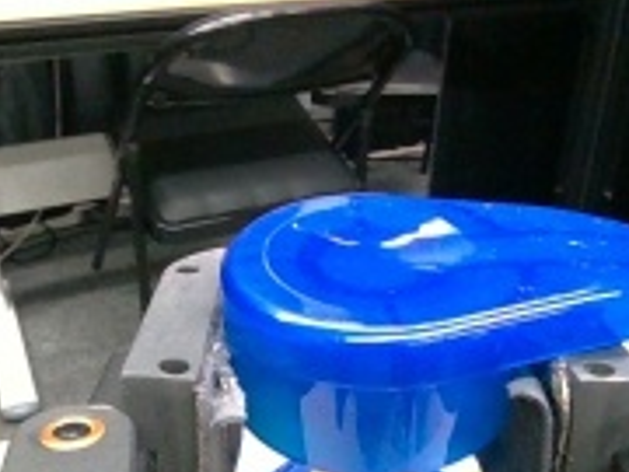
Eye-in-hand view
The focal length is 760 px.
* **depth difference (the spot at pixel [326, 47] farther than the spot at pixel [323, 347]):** 1.16m.
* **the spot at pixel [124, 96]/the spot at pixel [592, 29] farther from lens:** The spot at pixel [124, 96].
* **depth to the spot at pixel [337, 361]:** 0.08m.
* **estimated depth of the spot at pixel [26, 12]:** 1.05m.
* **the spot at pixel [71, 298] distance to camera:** 1.75m.
